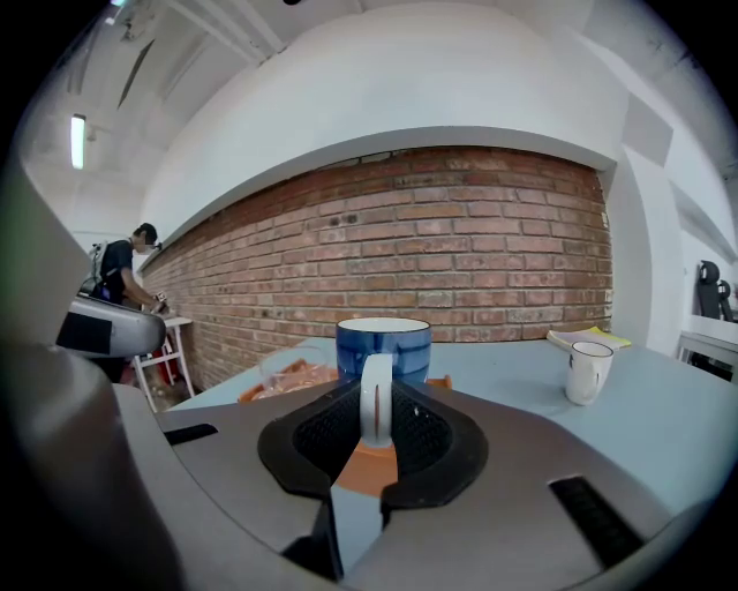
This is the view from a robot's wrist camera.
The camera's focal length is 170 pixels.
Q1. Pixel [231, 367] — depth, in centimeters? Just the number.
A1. 85.5

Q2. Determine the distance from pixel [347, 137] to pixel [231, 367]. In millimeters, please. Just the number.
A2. 1315

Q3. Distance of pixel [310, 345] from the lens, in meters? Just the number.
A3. 0.568

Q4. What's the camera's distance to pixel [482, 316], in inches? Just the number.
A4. 20.0

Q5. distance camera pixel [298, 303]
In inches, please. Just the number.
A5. 26.4

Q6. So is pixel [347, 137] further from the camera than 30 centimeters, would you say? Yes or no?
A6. Yes

